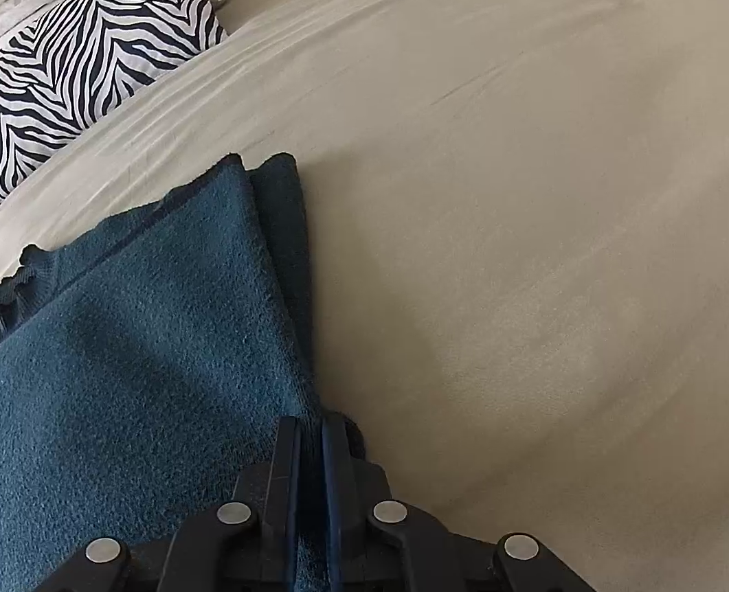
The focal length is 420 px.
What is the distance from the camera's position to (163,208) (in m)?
0.209

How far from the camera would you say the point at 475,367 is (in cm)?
13.2

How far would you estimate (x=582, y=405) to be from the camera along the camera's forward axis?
0.371ft

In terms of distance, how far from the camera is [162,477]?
4.94 inches

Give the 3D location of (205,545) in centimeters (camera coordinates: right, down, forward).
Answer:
(-2.8, 4.5, 6.4)

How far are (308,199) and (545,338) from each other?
12.9 centimetres

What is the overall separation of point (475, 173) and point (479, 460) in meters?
0.122

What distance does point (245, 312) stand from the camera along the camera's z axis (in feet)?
0.513

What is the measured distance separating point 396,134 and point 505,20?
5.92 inches

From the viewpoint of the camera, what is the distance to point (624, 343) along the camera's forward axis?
0.119 meters

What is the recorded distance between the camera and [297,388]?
134mm

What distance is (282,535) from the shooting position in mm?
72

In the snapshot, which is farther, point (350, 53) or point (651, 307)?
point (350, 53)

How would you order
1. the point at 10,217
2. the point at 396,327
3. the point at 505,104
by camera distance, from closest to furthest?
the point at 396,327
the point at 505,104
the point at 10,217

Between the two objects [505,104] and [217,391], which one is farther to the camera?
[505,104]

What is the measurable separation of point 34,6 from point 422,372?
942 mm

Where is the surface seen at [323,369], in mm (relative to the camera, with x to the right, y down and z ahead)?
(-14, 26, 150)

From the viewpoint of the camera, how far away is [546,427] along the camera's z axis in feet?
0.373

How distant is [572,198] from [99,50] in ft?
2.178

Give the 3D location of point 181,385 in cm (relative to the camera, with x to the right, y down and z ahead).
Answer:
(-6.8, 3.3, 14.5)

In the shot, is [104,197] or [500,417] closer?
[500,417]

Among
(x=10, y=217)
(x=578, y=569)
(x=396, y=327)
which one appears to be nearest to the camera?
(x=578, y=569)

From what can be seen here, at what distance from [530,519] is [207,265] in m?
0.158
